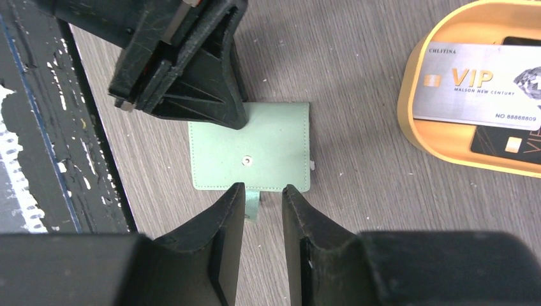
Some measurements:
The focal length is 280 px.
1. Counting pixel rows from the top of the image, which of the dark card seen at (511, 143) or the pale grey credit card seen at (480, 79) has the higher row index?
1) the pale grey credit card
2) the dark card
2
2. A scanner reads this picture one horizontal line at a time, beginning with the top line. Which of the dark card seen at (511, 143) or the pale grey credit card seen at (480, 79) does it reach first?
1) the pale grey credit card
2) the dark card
1
